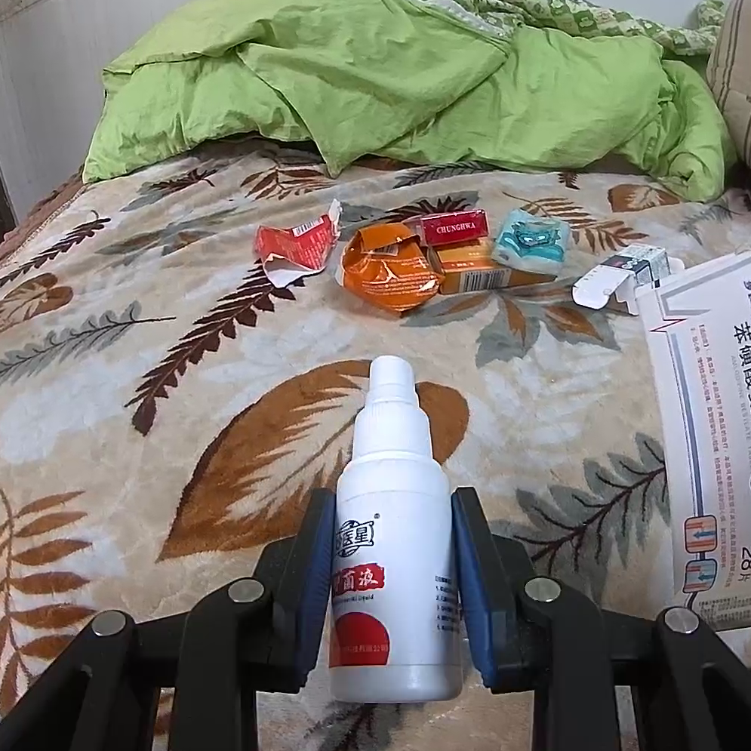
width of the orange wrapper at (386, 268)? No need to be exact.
approx. 6 centimetres
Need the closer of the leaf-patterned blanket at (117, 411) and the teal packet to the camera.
the leaf-patterned blanket
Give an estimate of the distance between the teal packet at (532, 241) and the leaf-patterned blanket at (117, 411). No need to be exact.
approx. 32 centimetres
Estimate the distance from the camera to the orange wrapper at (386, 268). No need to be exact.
approx. 31 centimetres
